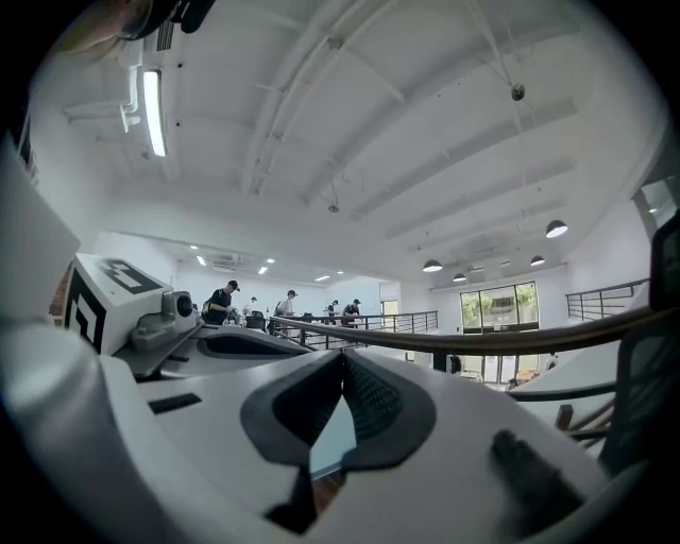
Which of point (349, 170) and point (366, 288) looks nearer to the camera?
point (349, 170)

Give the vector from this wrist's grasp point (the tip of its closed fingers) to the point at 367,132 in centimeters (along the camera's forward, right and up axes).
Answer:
(192.2, 36.7, 220.9)

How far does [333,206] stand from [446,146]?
2.363 meters

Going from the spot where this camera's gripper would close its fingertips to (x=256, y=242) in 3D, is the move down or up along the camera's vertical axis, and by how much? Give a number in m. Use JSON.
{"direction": "up", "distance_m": 0.595}

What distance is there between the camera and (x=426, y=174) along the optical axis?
2736 millimetres

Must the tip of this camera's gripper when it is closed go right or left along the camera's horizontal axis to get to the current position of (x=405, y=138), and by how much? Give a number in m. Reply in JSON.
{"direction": "right", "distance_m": 1.023}

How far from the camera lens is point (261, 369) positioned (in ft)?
0.224

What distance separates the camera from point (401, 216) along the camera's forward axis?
13.823ft

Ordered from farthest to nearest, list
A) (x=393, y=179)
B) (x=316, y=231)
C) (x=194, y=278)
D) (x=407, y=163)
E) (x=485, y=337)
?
(x=194, y=278), (x=316, y=231), (x=393, y=179), (x=407, y=163), (x=485, y=337)

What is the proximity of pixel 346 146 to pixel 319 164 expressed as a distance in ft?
2.020

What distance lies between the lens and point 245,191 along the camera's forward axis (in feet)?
9.017

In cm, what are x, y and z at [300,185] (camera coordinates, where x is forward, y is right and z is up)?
(307.9, -92.8, 178.6)

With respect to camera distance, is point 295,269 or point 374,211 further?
point 295,269

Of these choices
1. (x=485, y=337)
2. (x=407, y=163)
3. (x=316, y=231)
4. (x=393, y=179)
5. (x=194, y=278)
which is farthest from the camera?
(x=194, y=278)

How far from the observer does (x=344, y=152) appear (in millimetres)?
2402

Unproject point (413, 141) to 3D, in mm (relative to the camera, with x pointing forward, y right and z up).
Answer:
(2151, 1184, 2176)

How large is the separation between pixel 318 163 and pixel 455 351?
321.6cm

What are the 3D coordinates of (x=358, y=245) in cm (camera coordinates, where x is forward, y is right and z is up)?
(452.7, 41.7, 68.7)

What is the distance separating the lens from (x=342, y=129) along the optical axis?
1971 millimetres

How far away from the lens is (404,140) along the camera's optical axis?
215.3 cm

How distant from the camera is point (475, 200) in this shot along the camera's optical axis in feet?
10.145

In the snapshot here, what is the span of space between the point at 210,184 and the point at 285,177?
1.552 m

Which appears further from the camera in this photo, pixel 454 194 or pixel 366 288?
pixel 366 288

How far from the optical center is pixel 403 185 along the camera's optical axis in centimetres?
315.7

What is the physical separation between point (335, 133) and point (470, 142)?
2397mm

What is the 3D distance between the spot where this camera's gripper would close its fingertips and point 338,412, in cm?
60.6

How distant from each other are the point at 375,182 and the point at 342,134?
1325 mm
